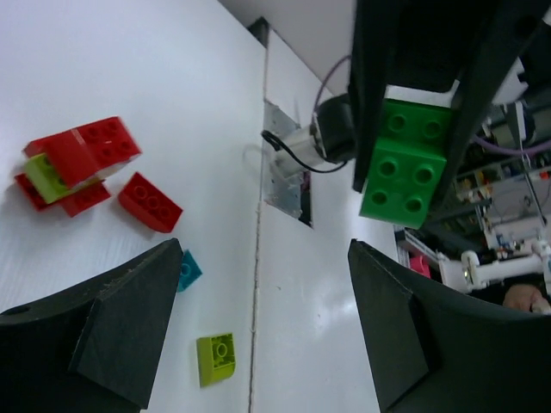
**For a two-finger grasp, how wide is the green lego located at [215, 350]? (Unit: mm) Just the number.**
37

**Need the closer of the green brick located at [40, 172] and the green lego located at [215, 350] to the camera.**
green brick

